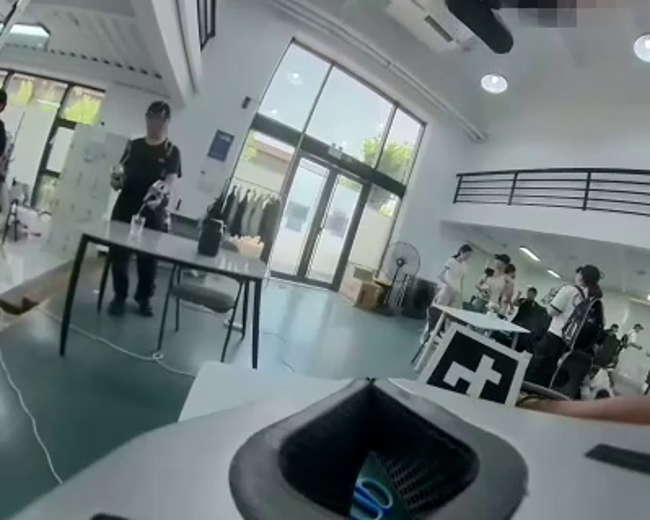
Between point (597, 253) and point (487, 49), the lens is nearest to point (597, 253).
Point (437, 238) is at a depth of 546 cm.
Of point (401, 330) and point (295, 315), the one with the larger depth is point (401, 330).
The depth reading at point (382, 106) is 460 cm.
